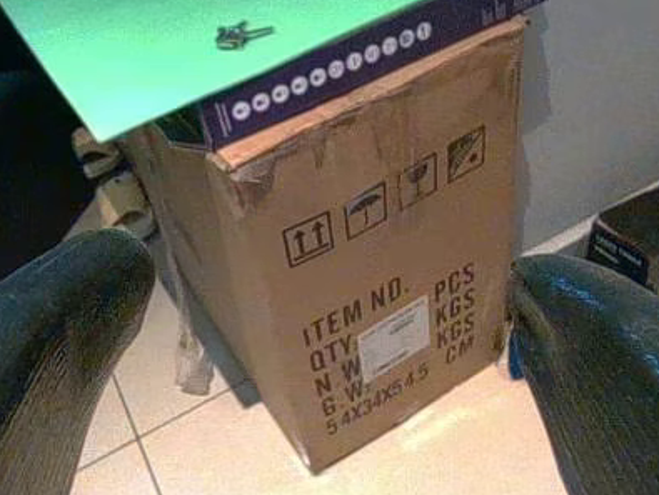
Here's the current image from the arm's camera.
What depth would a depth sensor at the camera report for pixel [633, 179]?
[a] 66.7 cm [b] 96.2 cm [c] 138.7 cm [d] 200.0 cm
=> [b] 96.2 cm
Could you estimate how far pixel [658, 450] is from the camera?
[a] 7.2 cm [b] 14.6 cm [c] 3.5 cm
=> [a] 7.2 cm
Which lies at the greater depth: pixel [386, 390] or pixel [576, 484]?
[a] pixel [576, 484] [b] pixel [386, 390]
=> [b] pixel [386, 390]
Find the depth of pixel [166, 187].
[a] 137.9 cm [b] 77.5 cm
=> [b] 77.5 cm
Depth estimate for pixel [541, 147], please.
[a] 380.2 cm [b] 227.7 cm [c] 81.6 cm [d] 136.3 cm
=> [c] 81.6 cm
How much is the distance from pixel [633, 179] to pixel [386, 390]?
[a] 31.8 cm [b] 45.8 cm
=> [b] 45.8 cm
